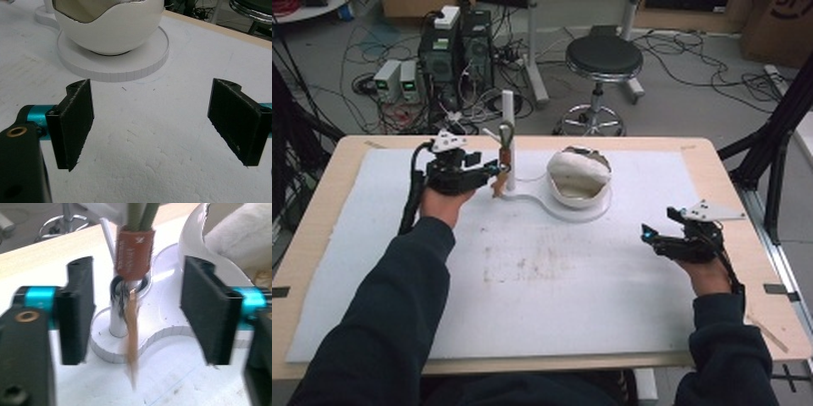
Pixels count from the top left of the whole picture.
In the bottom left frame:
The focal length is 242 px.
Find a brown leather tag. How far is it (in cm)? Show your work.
Pixel: (134, 253)
Endpoints: (115, 253), (150, 256)
Size in the image = sqrt((150 - 115)^2 + (256 - 253)^2) = 35 px
True size ≈ 2.2 cm
Distance from the camera = focal length * true size / size in the image = 242 * 2.2 / 35 = 15.2 cm
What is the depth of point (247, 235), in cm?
18.9
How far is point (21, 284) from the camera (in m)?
0.29
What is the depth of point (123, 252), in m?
0.15
